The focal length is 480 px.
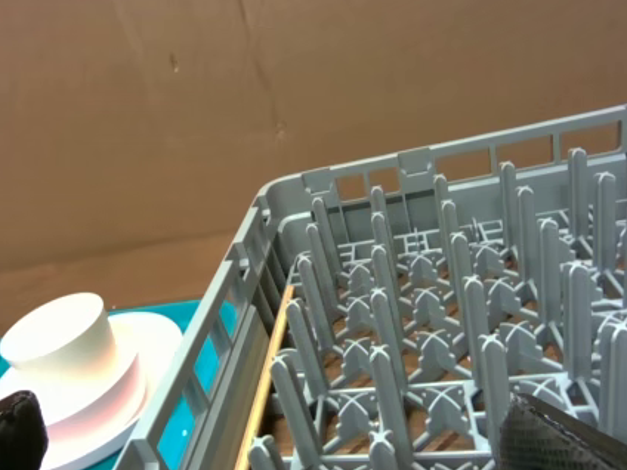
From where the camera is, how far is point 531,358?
0.308 metres

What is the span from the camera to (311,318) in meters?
0.397

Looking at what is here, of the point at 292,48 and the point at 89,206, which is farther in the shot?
the point at 89,206

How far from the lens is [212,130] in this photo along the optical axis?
23.49 inches

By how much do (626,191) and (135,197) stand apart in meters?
0.562

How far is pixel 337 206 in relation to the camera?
19.10 inches

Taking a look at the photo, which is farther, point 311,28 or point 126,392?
point 311,28

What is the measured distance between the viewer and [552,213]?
1.473ft

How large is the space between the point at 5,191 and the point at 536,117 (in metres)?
0.718

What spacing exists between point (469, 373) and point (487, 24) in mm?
371

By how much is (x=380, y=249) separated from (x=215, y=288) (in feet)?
0.478

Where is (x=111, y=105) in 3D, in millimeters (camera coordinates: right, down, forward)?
(-259, -166, 596)

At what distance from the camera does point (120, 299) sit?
563 millimetres

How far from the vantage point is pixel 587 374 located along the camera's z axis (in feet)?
0.934

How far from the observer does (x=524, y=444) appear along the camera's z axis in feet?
0.298

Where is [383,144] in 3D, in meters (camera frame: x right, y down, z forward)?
(0.082, -0.108, 0.581)

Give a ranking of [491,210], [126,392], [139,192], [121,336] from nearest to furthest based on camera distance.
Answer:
[126,392], [121,336], [491,210], [139,192]

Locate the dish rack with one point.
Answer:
[469,318]
